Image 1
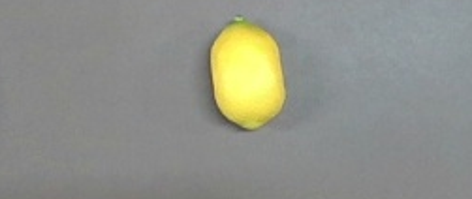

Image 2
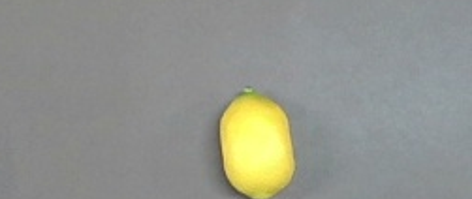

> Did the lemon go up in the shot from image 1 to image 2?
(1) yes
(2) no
2
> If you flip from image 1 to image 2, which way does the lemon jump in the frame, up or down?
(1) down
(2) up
1
